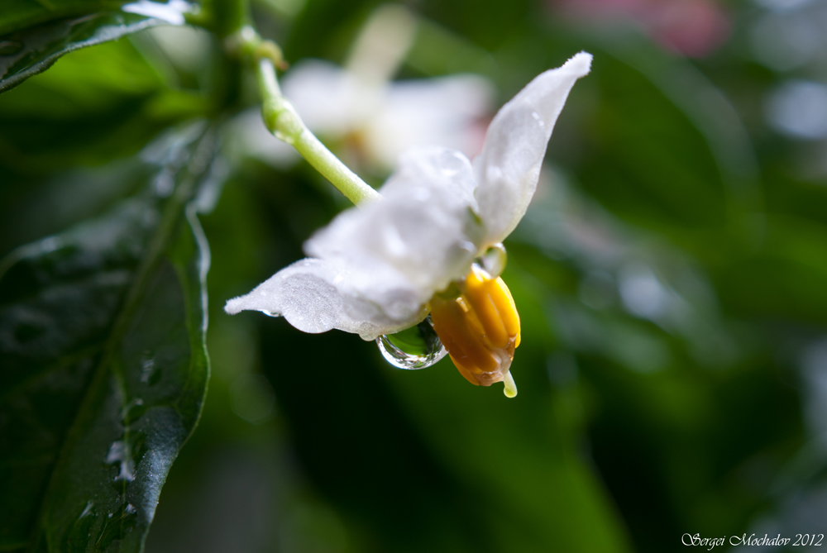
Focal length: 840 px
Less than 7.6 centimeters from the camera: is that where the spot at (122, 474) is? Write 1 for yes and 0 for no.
1
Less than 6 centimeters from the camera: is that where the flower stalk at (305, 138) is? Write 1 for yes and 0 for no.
1
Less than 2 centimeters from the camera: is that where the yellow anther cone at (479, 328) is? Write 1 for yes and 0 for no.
0
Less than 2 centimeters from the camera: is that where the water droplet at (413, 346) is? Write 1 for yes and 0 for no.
0
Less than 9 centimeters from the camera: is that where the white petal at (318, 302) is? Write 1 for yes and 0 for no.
1
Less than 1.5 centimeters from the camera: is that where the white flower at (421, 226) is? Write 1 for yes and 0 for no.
0
